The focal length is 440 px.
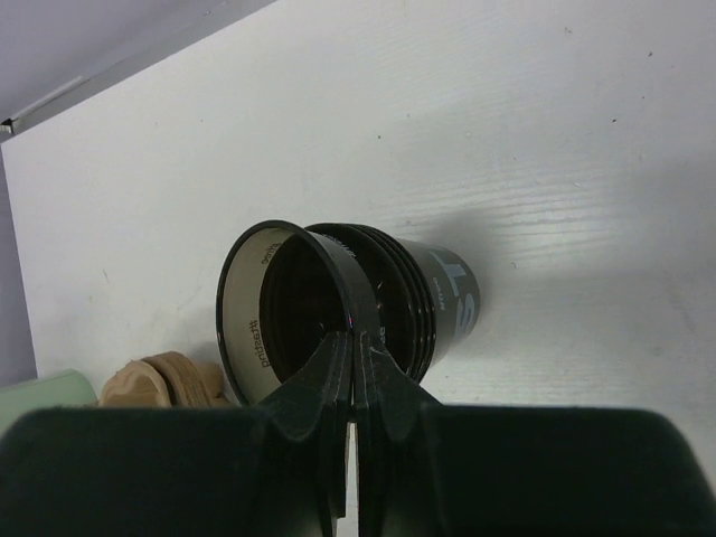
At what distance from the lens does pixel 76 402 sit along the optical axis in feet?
1.617

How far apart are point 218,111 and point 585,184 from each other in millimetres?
286

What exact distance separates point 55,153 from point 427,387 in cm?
49.1

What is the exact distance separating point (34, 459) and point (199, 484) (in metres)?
0.012

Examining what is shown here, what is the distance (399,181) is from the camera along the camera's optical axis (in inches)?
11.49

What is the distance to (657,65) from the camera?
0.216 metres

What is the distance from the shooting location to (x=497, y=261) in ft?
0.871

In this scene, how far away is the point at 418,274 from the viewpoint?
0.189m

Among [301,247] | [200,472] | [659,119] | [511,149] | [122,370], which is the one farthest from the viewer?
[122,370]

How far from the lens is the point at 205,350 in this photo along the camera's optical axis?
0.403m

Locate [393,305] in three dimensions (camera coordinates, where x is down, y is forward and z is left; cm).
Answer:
(1.5, 17.3, -1.5)

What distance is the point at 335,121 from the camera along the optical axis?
31.2cm

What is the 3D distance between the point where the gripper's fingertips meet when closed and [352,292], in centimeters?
1.0

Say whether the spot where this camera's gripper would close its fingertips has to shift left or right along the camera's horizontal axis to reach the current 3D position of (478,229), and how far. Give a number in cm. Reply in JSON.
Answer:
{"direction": "right", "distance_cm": 7.8}

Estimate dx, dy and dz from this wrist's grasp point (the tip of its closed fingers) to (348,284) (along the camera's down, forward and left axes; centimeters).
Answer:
(-1.3, 0.1, 0.0)

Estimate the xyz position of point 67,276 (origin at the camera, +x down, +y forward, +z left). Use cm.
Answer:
(1.2, 51.2, 33.8)

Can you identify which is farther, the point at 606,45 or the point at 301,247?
the point at 606,45

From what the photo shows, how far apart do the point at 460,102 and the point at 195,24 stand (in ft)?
0.828

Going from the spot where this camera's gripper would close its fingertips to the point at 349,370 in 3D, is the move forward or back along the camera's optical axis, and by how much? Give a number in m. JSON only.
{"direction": "back", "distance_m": 0.039}

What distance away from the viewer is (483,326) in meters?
0.273

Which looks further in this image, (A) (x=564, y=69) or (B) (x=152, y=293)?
(B) (x=152, y=293)

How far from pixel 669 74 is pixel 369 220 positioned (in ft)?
0.599

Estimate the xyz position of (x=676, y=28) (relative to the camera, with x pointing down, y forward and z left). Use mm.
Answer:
(-116, 211, -155)

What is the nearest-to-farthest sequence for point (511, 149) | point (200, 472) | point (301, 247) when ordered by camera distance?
point (200, 472) < point (301, 247) < point (511, 149)

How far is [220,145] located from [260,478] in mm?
368

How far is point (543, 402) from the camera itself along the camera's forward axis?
0.851 ft
